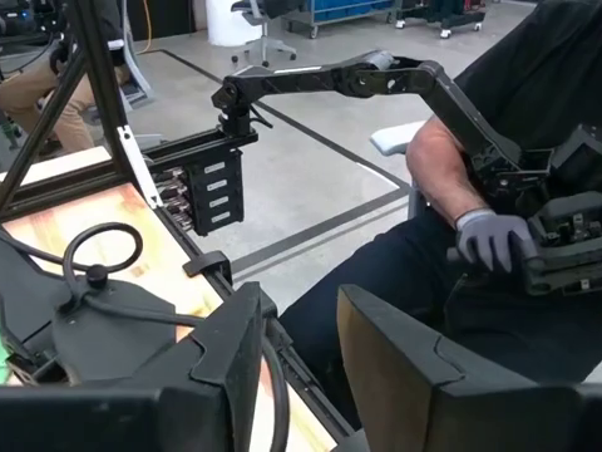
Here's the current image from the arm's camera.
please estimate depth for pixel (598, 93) Depth: 60.3 centimeters.
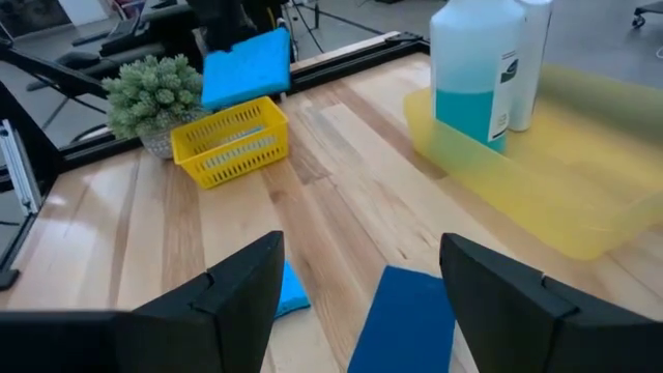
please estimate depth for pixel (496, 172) Depth: 30.8 centimeters.
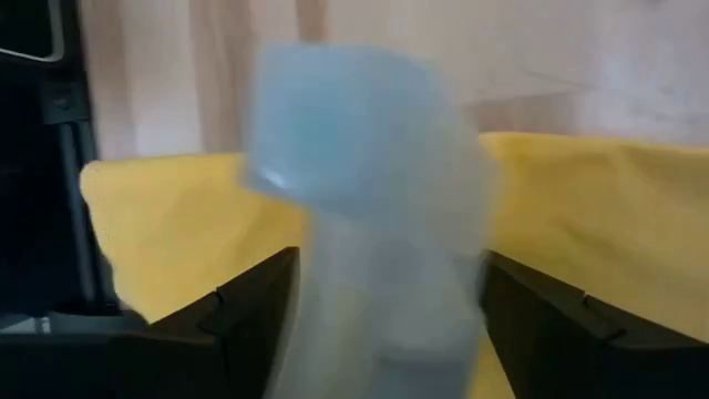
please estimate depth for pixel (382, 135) Depth: 11.1 centimeters.
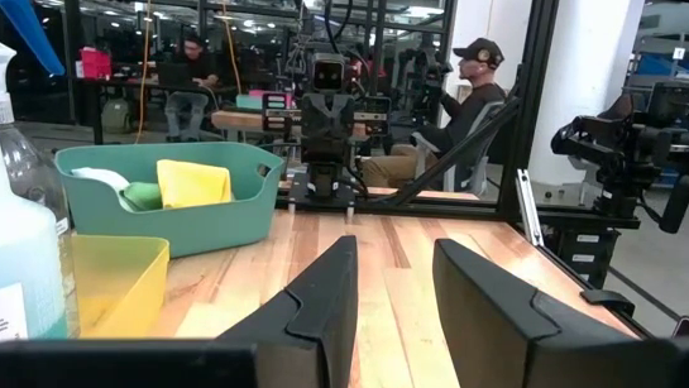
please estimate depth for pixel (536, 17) Depth: 73.2 centimeters.
